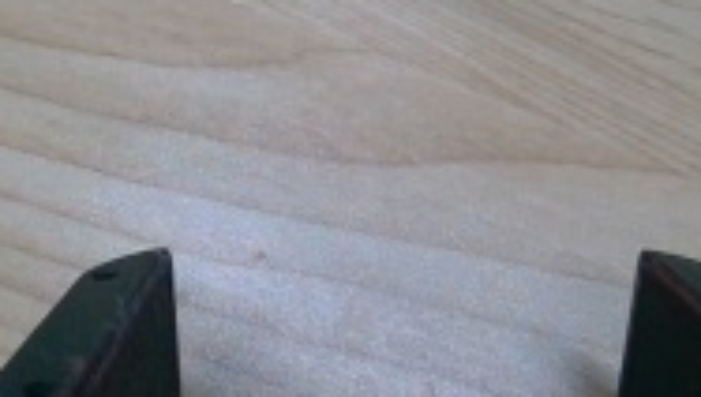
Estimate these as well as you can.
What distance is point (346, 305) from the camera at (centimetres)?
Close to 11.5 cm.

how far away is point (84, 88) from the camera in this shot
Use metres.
It's roughly 0.137 m from the lens.

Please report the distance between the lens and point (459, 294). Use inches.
About 4.6 in.

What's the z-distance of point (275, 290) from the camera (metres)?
Somewhere near 0.116 m.

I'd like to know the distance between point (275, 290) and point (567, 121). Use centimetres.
Roughly 5.6 cm.

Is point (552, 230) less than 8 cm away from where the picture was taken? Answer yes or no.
No

